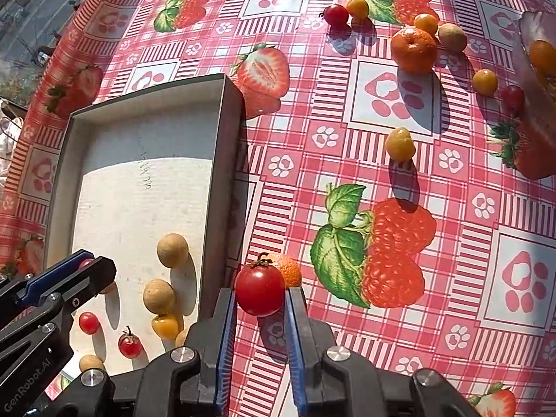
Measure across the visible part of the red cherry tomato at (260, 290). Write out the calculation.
Actual size ≈ 2.4 cm
Opposite edges: (243, 266), (276, 312)
Size in pixels = sqrt((276 - 243)^2 + (312 - 266)^2) = 57 px
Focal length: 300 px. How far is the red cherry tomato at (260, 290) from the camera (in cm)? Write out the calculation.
Depth = focal length * actual size / size in pixels = 300 * 2.4 / 57 = 12.6 cm
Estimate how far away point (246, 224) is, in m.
0.226
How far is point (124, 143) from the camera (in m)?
0.279
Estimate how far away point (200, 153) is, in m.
0.244
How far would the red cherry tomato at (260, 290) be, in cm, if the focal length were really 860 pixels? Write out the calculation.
Depth = focal length * actual size / size in pixels = 860 * 2.4 / 57 = 36.2 cm
